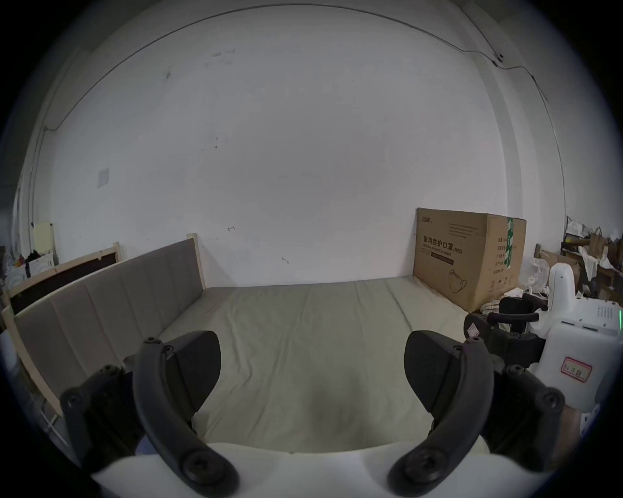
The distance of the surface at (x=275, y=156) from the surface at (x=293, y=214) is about 37.7 centimetres.
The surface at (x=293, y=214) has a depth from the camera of 109.8 centimetres.
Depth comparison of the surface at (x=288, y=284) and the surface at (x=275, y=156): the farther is the surface at (x=288, y=284).
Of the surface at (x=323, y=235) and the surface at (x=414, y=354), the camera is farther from the surface at (x=323, y=235).
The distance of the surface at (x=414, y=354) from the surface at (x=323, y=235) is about 107.2 centimetres.
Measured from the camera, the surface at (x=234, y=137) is 95.9 centimetres away.
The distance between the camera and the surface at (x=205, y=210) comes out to 104.3 centimetres.
